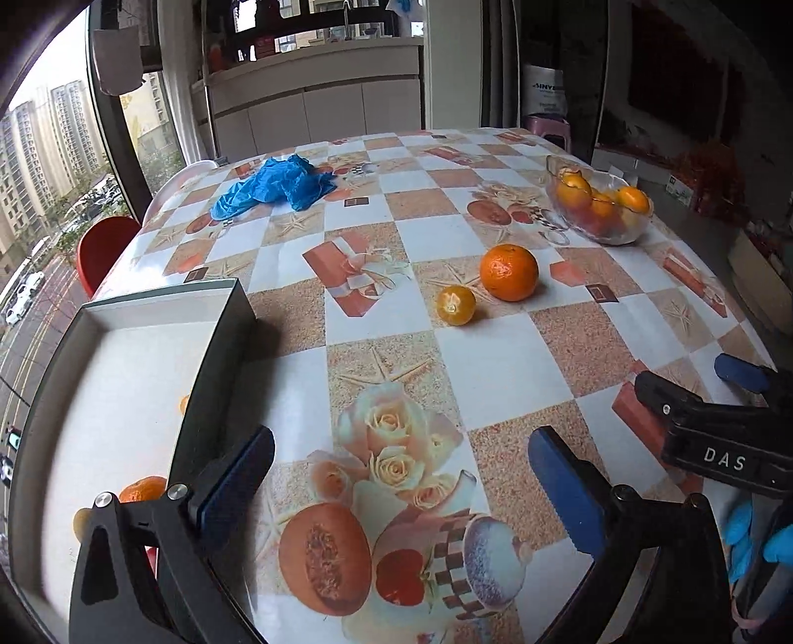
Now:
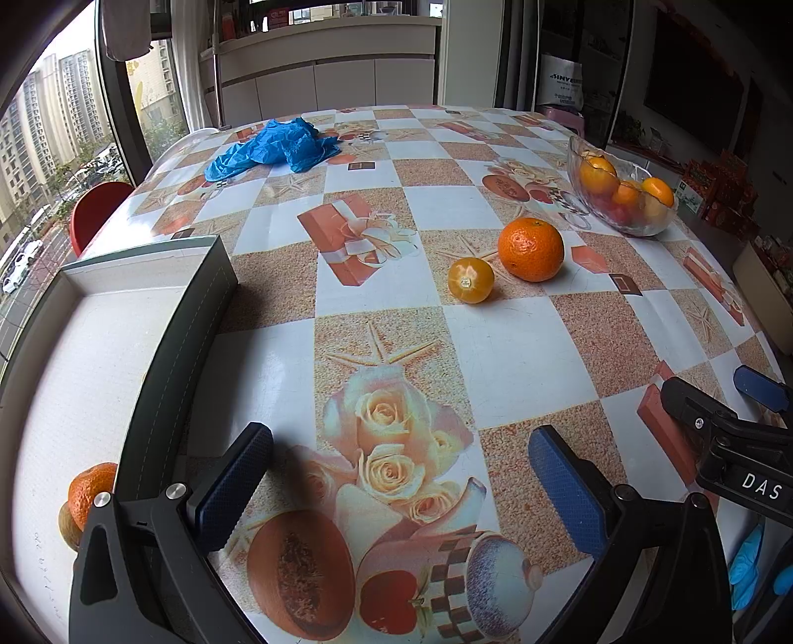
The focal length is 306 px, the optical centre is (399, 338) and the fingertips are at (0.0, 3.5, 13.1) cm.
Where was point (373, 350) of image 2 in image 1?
[377, 371]
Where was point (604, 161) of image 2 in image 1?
[579, 177]
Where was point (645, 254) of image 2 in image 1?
[623, 262]
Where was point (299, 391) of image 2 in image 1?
[317, 407]
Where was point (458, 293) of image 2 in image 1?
[446, 317]
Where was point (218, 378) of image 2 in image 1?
[246, 401]
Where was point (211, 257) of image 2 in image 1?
[233, 298]
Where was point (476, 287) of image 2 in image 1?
[460, 311]
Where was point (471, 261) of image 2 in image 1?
[455, 289]
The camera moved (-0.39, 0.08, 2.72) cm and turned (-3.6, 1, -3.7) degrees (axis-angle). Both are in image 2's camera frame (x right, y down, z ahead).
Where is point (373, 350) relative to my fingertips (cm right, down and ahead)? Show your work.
Match in image 1: (377, 371)
Lens distortion: small
With the camera's turn undone = (377, 371) rotated by (3.6, -1, 3.7) degrees = (370, 350)
Disparity in x = 370 - 373 = -3 px, too small to triangulate
Estimated depth ~ 13.5 cm
Right of the camera = (x - centre x) * depth / focal length = (373 - 399) * 13.5 / 306 = -1.1 cm
Down from the camera = (y - centre y) * depth / focal length = (350 - 338) * 13.5 / 306 = 0.5 cm
Offset = (right, down, depth) - fingertips = (-1.1, 0.5, 13.5) - (0.0, 3.5, 13.1) = (-1.1, -3.0, 0.4) cm
Would the fingertips close on that exact spot? no
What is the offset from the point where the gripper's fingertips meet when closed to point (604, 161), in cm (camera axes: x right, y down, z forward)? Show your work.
Match in image 1: (579, 177)
Lens distortion: too large to triangulate
Estimated depth ~ 18.5 cm
Right of the camera ~ 17.5 cm
Down from the camera ~ -15.2 cm
Offset = (right, down, depth) - fingertips = (17.5, -15.2, 18.5) - (0.0, 3.5, 13.1) = (17.5, -18.7, 5.4) cm
Would the fingertips close on that exact spot? no
